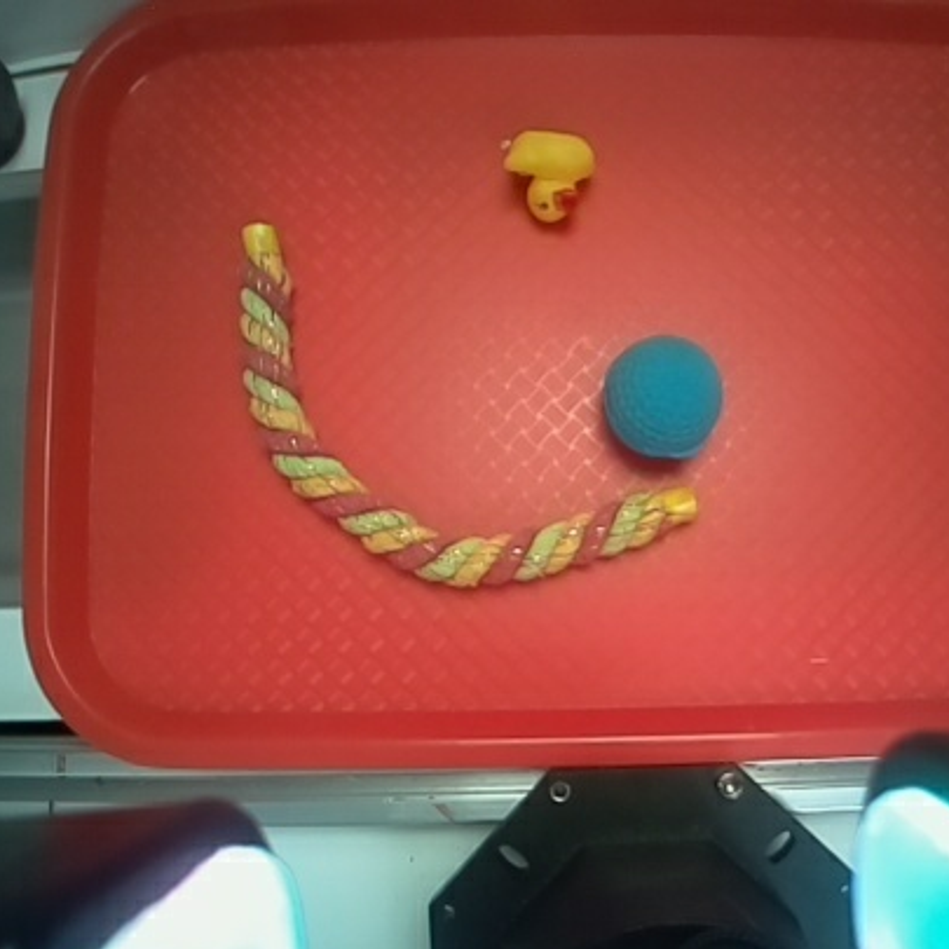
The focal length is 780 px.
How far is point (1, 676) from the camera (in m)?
0.279
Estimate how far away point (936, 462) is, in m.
0.287
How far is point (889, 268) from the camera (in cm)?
29.1
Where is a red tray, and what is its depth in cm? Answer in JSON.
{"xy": [905, 586], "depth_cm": 28.3}
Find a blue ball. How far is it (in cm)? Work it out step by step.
Position in the image: (661, 394)
Edge pixels: (663, 336), (663, 460)
Span in pixels = 460 − 336 = 124 px
Actual span ≈ 4.2 cm
Depth = focal length × actual span / span in pixels = 780 × 4.2 / 124 = 26.4 cm
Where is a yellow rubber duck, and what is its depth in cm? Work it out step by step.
Position in the image: (549, 174)
Edge pixels: (549, 132), (549, 223)
Span in pixels = 223 − 132 = 91 px
Actual span ≈ 3.0 cm
Depth = focal length × actual span / span in pixels = 780 × 3.0 / 91 = 25.7 cm
